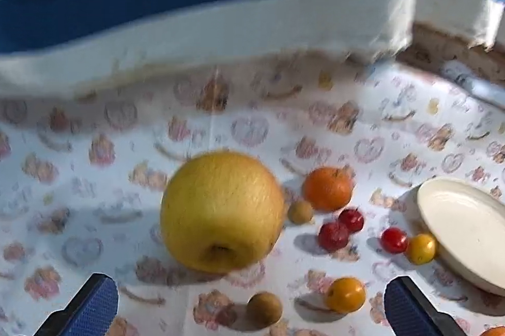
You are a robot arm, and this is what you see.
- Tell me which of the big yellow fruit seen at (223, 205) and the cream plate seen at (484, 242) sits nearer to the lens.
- The big yellow fruit is nearer the lens.
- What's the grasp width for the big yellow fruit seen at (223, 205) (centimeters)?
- 8.3 centimeters wide.
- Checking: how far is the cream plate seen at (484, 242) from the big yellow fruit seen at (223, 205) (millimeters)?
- About 316 millimeters apart.
